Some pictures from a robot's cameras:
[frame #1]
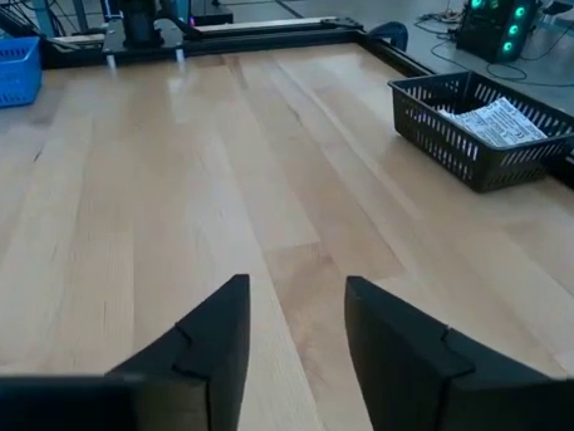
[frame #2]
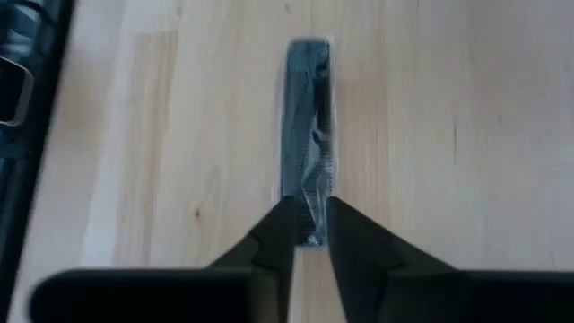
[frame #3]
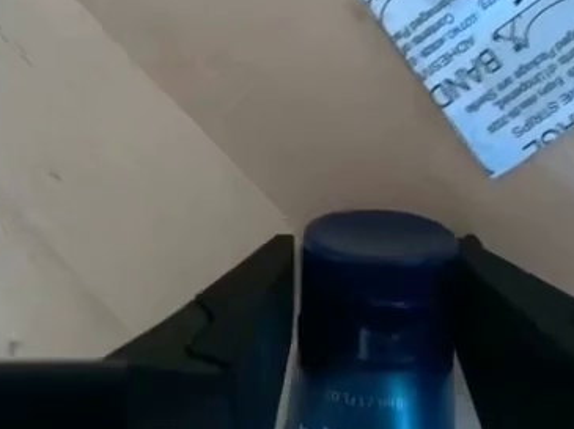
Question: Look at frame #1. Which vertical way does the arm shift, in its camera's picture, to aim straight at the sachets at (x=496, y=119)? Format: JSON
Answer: {"estimate": "up"}

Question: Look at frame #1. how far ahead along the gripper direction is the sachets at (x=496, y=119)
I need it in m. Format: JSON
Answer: {"estimate_m": 0.311}

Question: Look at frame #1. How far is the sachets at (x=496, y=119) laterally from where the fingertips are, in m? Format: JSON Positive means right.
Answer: {"right_m": 0.217}

